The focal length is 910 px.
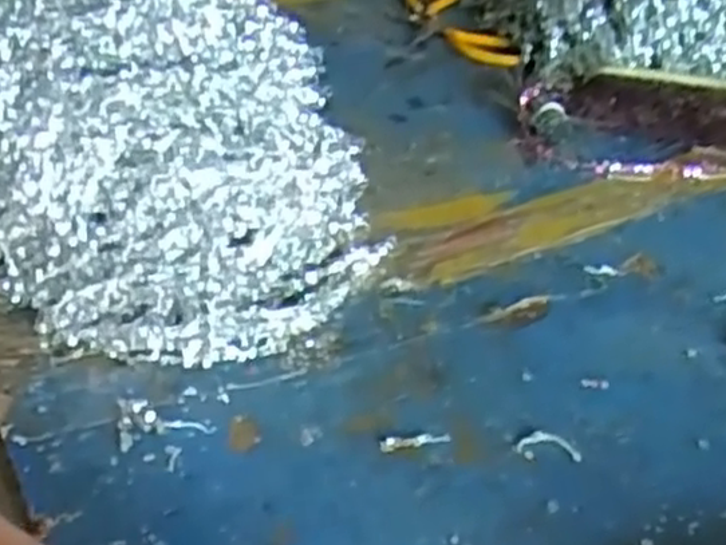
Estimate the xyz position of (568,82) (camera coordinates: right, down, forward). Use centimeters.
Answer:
(17.3, -15.9, 76.6)

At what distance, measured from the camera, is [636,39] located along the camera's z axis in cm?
74.7

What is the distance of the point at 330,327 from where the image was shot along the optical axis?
0.519 m

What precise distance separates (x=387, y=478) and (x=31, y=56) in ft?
0.903

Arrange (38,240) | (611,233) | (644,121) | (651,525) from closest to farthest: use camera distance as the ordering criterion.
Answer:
(651,525)
(38,240)
(611,233)
(644,121)

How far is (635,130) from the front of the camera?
695mm

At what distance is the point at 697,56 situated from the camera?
0.751 meters

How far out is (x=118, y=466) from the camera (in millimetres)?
426

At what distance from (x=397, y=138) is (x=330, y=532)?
1.224ft

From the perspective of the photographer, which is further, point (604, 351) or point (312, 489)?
point (604, 351)

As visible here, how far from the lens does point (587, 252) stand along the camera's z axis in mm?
588

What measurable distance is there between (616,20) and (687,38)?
60 millimetres

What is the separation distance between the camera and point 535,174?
2.186 ft

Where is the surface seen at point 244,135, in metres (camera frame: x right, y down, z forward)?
(-0.064, -0.074, 0.497)

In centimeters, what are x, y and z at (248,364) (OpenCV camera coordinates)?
(-6.1, 5.0, 48.8)

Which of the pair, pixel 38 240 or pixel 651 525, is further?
pixel 38 240

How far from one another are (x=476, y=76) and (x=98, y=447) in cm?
49.2

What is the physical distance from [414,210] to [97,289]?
22.9 centimetres

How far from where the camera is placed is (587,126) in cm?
68.2

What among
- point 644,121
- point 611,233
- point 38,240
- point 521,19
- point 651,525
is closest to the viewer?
point 651,525

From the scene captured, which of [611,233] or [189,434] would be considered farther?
[611,233]

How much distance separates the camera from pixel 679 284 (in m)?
0.562

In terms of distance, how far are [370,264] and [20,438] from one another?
0.226 meters
